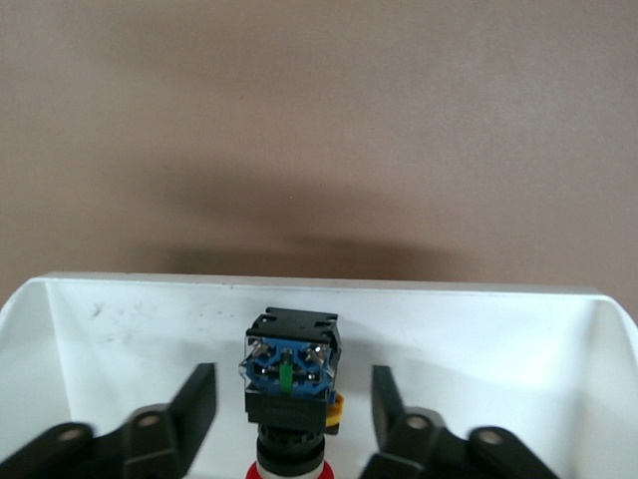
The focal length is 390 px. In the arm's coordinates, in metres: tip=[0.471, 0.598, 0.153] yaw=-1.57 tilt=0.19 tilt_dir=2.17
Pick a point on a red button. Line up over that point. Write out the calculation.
Red button: pixel (290, 385)
Going straight down, the gripper lands at: (296, 381)
Gap right in the picture ≈ 0.001 m
Gap up in the picture ≈ 0.008 m
Picture right, in the arm's axes = (cos(yaw), sin(yaw)) = (cos(-1.57), sin(-1.57)) = (0.001, -1.000)
Picture up, in the arm's axes = (-sin(yaw), cos(yaw)) = (1.000, 0.001)
Move = gap right × picture right + gap up × picture up = 0.001 × (0.001, -1.000) + 0.008 × (1.000, 0.001) = (0.008, -0.001) m
New position = tip + move = (0.471, 0.598) + (0.008, -0.001) = (0.479, 0.597) m
Distance to move = √(0.008² + (-0.001)²) = 0.008 m
Lined up to begin with (within 0.02 m)? 0.008 < 0.02, so yes
